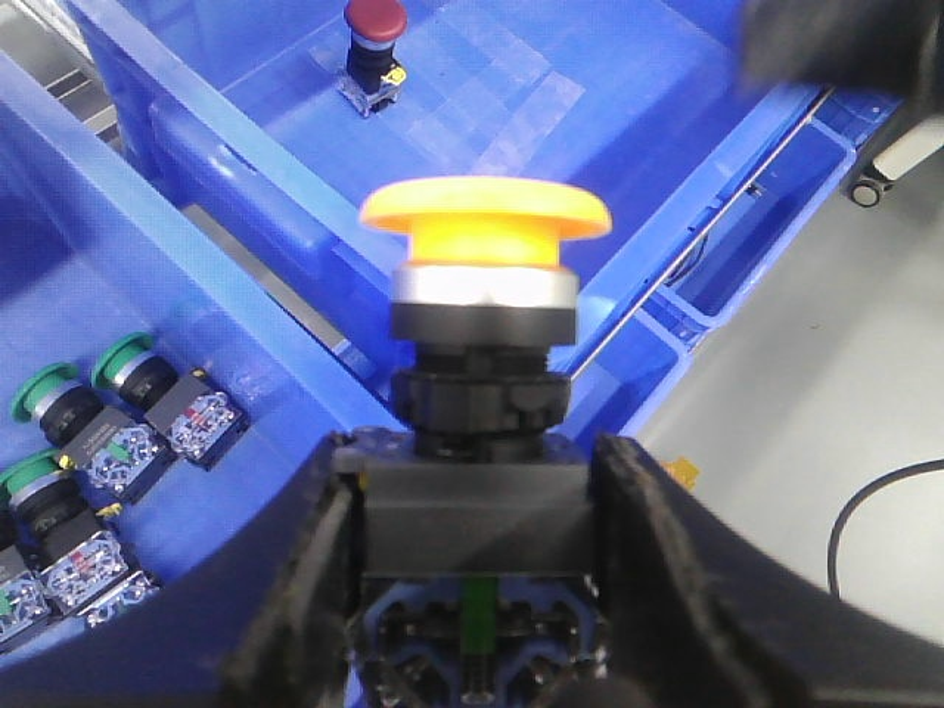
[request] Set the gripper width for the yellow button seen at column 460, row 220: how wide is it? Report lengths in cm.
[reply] about 1.3 centimetres
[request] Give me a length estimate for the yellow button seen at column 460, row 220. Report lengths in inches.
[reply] about 1.5 inches
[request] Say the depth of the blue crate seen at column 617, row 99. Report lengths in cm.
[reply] about 56.1 centimetres
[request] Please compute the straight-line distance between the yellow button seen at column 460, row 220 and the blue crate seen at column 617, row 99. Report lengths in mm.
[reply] about 494 millimetres
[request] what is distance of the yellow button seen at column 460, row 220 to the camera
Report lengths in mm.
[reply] about 106 millimetres
